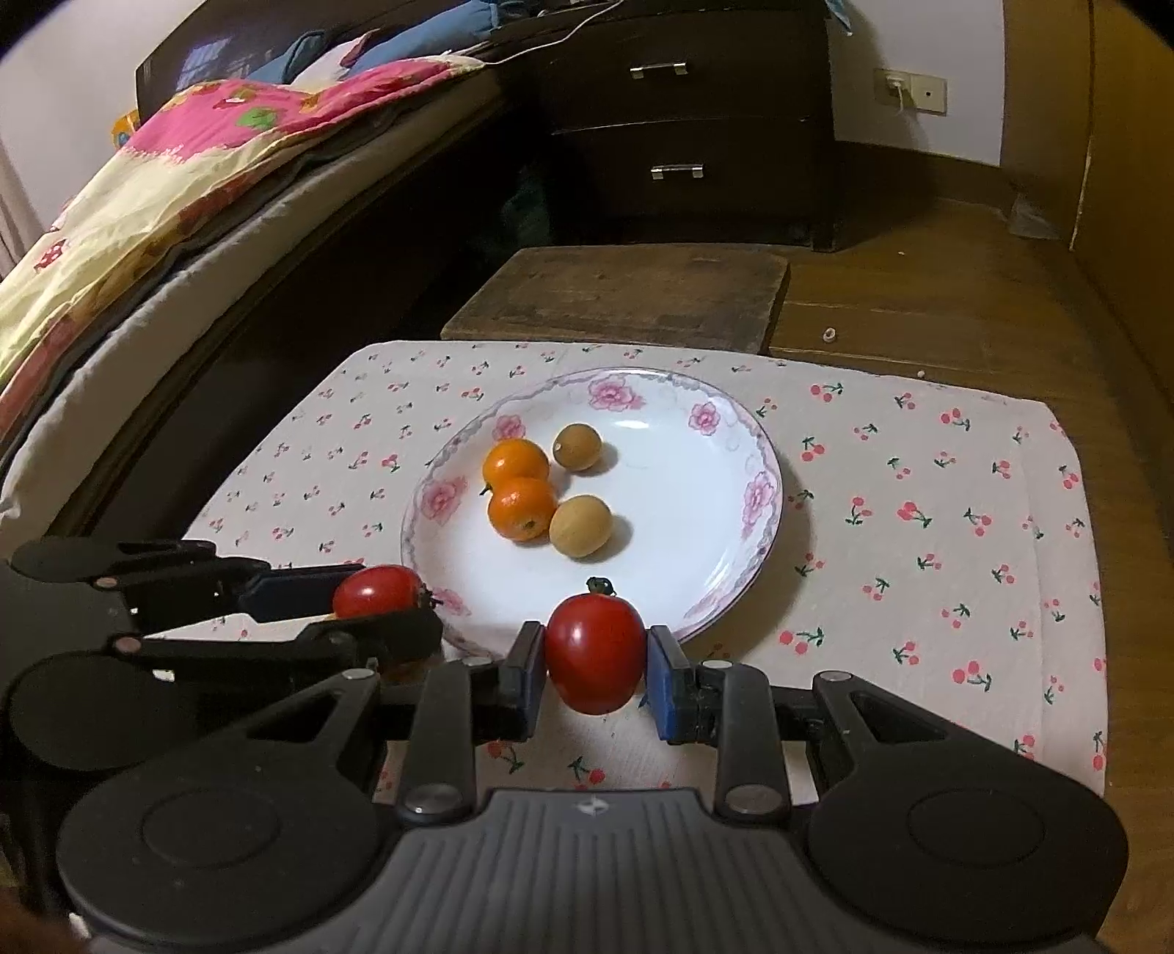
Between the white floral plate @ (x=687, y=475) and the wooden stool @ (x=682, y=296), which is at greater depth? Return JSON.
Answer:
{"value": "wooden stool"}
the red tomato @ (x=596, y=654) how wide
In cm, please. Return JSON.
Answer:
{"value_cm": 2.9}
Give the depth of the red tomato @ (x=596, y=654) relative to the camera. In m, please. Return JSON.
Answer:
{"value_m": 0.133}
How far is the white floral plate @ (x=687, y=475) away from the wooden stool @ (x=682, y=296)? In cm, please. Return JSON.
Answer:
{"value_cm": 19.9}
